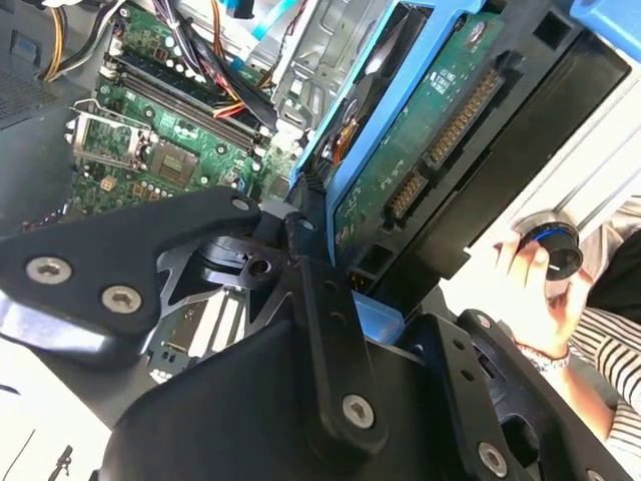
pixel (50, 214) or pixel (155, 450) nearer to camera Pixel (155, 450).
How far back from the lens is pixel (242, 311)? Approximately 48.2 centimeters.
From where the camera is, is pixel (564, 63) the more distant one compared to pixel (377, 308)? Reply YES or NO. NO.
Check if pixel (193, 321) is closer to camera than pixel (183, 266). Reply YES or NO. NO.
